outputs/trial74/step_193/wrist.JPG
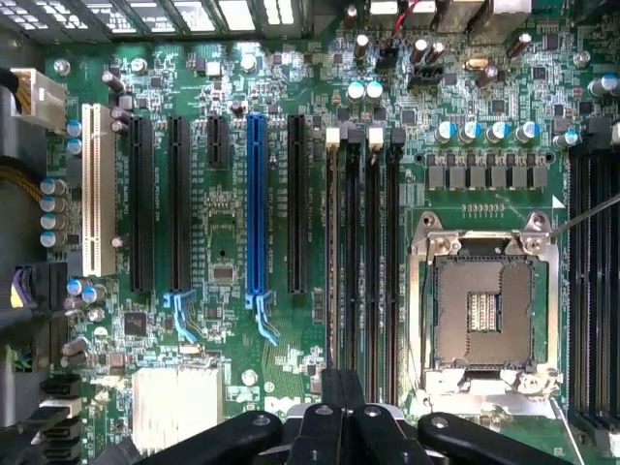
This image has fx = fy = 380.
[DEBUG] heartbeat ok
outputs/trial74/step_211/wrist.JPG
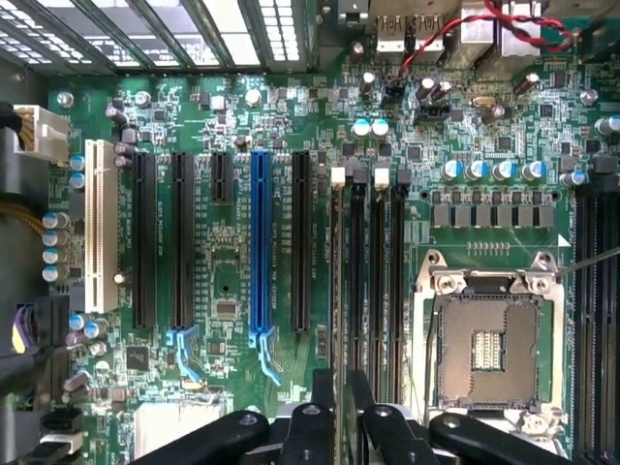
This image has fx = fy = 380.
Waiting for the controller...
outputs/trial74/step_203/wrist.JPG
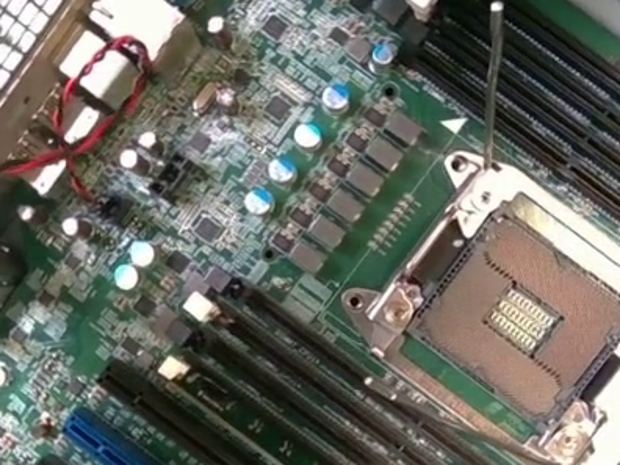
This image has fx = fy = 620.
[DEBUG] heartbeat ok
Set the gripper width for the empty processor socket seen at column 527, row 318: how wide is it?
about 58 mm
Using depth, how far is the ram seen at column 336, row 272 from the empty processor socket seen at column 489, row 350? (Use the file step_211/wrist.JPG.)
about 89 mm
